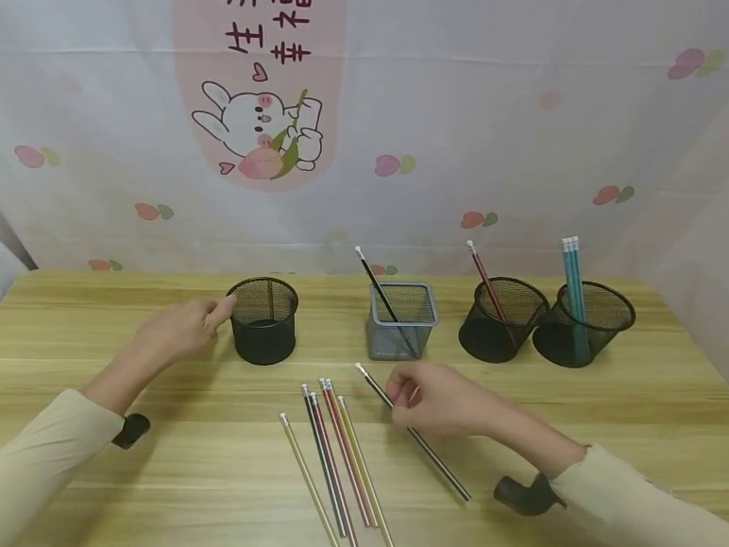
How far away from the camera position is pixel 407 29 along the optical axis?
0.442 m

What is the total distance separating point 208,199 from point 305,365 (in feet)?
0.900

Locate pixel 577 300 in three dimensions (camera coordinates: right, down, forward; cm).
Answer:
(27.3, 4.0, 60.6)

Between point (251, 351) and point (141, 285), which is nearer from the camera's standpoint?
point (251, 351)

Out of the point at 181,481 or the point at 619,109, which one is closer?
the point at 181,481

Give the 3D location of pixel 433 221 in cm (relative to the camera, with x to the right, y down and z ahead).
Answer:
(9.6, -8.1, 64.2)

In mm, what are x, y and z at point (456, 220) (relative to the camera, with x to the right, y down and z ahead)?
(128, -82, 644)

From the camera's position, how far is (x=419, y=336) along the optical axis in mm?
632

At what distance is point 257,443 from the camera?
1.616 ft

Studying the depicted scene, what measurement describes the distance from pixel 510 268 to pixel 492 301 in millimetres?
135

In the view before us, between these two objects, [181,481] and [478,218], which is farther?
[478,218]

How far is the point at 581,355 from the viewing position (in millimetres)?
622

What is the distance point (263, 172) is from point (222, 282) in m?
0.215

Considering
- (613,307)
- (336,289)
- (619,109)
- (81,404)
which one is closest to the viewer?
(81,404)

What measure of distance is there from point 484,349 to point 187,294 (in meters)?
0.431

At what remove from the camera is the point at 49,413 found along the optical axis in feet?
1.107

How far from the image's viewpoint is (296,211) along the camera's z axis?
1.992 feet

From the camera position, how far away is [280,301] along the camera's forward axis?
57.8 centimetres

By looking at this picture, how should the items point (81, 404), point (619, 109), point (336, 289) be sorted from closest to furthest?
point (81, 404)
point (619, 109)
point (336, 289)

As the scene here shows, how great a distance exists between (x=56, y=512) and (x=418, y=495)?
36.7 centimetres

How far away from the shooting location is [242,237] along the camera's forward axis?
63.0 cm

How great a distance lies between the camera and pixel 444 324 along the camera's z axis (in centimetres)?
66.4

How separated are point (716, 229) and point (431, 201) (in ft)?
1.322
